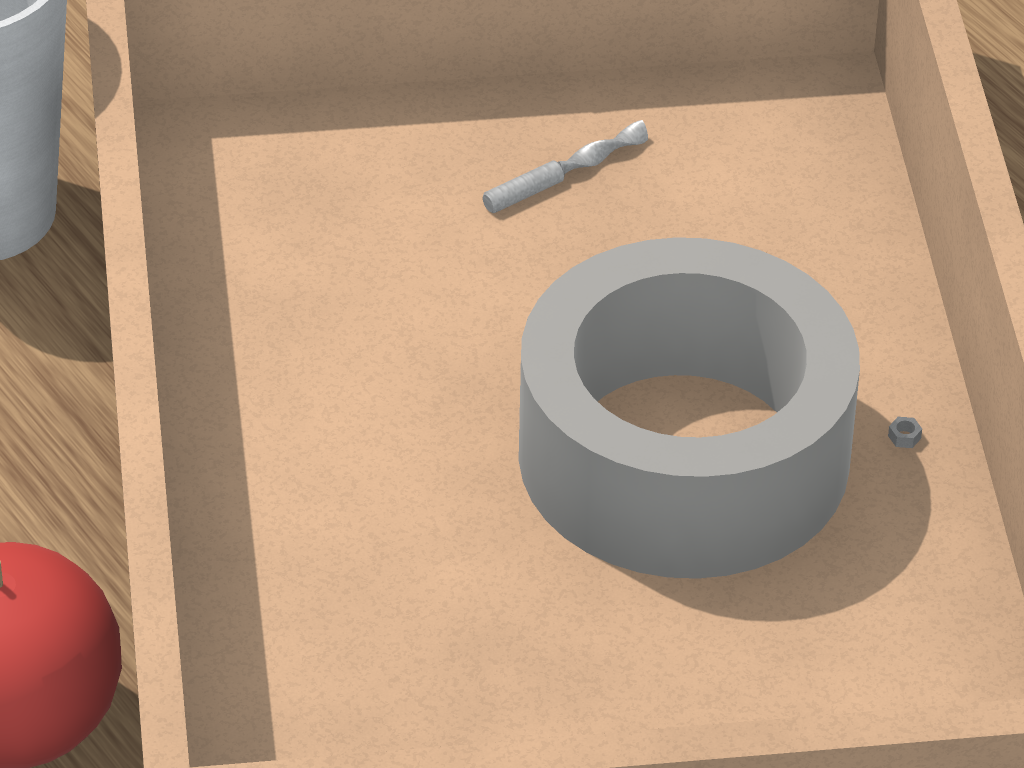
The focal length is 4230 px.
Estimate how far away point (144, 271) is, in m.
1.37
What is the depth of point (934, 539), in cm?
138.7
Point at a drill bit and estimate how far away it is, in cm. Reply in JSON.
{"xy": [560, 168], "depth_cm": 150.1}
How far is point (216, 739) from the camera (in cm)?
132.3
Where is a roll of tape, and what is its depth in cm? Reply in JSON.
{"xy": [675, 479], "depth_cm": 134.1}
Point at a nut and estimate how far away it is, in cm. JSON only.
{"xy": [907, 427], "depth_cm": 142.1}
